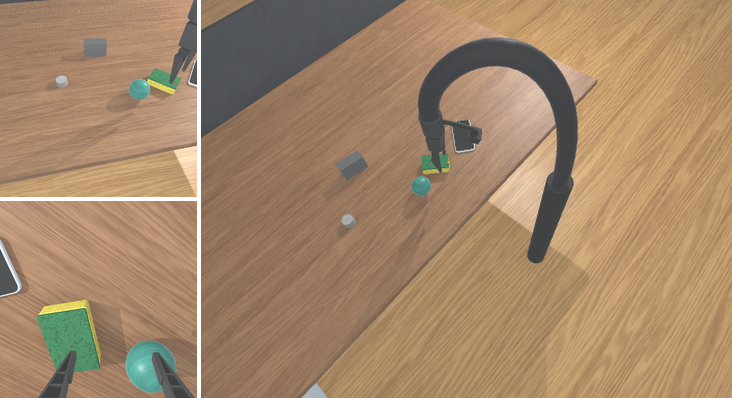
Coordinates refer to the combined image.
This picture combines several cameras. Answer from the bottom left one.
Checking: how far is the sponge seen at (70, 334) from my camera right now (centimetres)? Approx. 23.5 cm
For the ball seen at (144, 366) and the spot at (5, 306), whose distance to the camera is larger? The spot at (5, 306)
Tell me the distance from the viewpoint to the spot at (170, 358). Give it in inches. Approx. 8.9 in
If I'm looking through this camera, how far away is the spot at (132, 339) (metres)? Approx. 0.272 m
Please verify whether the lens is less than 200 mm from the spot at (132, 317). No
